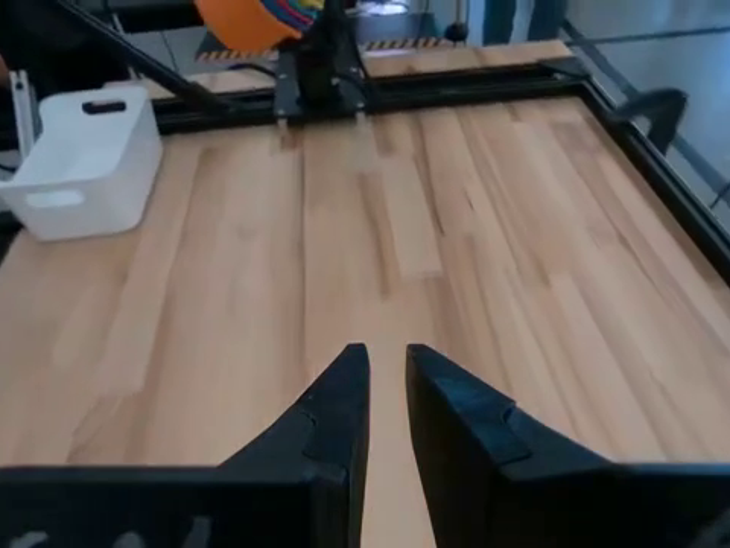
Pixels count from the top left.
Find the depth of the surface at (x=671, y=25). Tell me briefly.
The camera sees the surface at (x=671, y=25) at a depth of 286.2 centimeters.
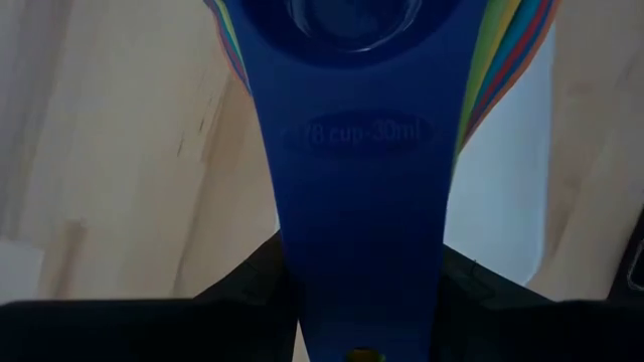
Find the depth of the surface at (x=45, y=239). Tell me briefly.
The camera sees the surface at (x=45, y=239) at a depth of 22.7 centimeters.
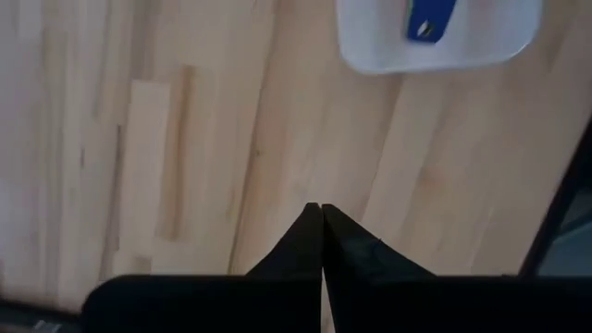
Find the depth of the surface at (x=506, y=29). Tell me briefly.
The camera sees the surface at (x=506, y=29) at a depth of 28.6 centimeters.
